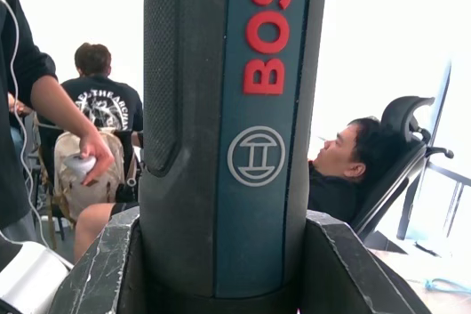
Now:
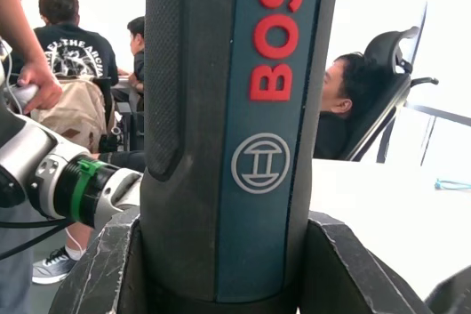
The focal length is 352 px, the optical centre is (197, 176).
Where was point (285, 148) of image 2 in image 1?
moved
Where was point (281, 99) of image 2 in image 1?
moved
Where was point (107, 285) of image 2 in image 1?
on the gripper
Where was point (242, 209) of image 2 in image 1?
moved
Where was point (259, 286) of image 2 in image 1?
on the gripper
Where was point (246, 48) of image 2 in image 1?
moved
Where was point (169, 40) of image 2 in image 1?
on the gripper
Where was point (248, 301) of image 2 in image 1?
on the gripper
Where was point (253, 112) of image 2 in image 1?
moved
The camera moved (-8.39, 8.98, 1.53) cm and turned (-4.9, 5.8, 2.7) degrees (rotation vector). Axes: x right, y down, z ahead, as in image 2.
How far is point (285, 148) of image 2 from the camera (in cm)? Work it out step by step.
Match in image 1: it moved, so can't triangulate
Depth ≈ 6.4 cm
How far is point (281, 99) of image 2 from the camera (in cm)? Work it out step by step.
Match in image 1: it moved, so can't triangulate
Depth ≈ 6.2 cm
